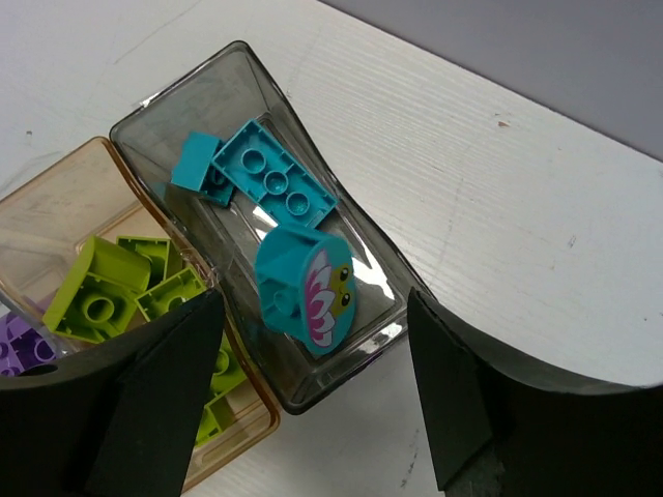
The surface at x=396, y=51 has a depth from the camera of 257 millimeters.
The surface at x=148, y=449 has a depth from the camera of 91 millimeters.
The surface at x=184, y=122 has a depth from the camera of 219 millimeters.
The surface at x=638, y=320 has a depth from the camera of 228 millimeters.
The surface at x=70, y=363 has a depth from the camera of 80 millimeters.
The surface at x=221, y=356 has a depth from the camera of 204 millimeters.
